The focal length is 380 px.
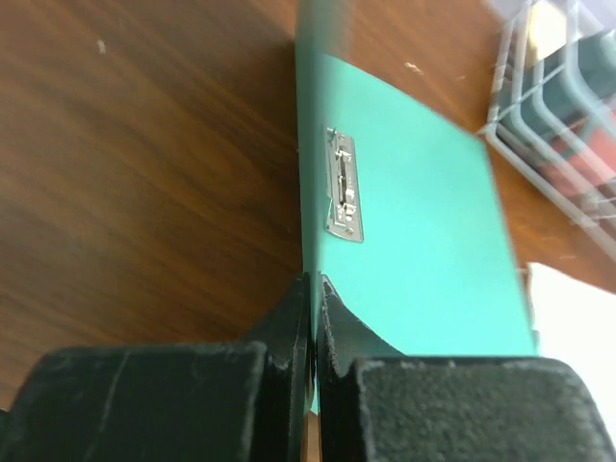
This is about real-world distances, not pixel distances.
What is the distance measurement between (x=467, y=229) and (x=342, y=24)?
234 mm

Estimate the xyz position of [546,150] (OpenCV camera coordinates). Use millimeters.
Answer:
(262, -94, 435)

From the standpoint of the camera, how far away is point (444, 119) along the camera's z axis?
0.413m

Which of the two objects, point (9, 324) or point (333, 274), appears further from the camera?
point (333, 274)

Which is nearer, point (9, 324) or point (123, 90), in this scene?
point (9, 324)

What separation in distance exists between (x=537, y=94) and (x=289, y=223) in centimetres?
31.7

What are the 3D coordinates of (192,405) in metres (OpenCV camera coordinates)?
(-0.010, 0.014, 0.031)

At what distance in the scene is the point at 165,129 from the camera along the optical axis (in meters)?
0.237

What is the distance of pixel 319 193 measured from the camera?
0.276m

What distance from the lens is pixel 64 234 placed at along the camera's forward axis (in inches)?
7.49

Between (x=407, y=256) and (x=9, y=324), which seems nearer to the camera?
(x=9, y=324)

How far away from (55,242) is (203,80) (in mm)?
144

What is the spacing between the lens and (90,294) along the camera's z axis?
18.9 cm

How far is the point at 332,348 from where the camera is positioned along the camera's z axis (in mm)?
78

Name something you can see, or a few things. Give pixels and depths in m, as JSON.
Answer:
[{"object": "thin card", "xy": [415, 221], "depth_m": 0.328}]

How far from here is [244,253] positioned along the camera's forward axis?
0.240m

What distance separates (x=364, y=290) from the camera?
0.270 metres

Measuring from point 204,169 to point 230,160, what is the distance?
0.020m
